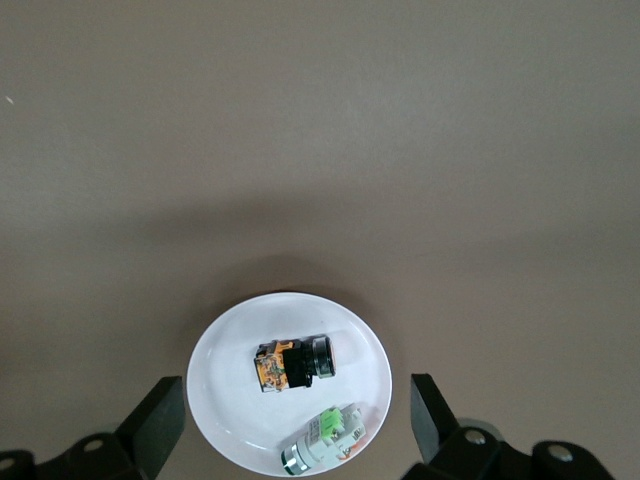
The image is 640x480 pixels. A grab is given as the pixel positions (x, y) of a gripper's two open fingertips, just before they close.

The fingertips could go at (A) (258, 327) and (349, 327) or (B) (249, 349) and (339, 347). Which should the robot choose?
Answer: B

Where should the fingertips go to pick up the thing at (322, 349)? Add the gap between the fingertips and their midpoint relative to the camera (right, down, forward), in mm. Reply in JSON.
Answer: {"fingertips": [[247, 363], [345, 355]], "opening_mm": 89, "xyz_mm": [-23, 107, 353]}

